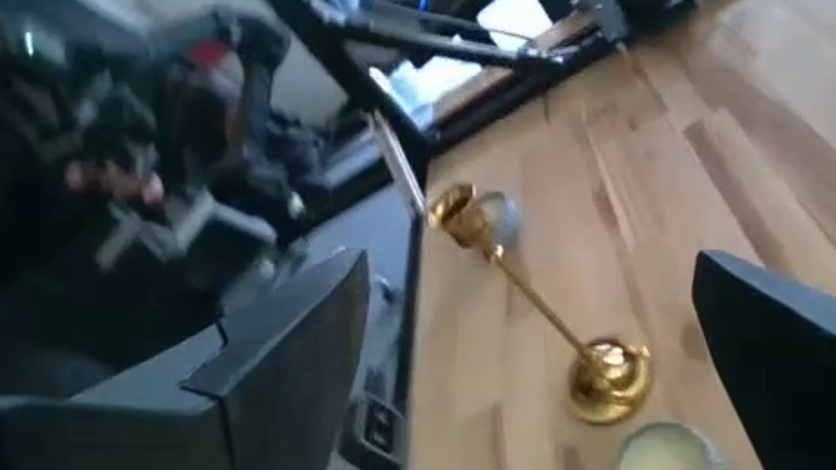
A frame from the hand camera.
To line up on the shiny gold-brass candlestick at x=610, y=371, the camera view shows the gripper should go down.
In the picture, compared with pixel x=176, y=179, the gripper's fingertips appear lower.
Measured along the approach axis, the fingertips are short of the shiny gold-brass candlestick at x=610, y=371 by 0.241 metres.
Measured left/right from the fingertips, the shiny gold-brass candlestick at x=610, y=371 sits 0.076 metres right.
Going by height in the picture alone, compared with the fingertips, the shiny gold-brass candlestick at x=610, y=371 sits lower.
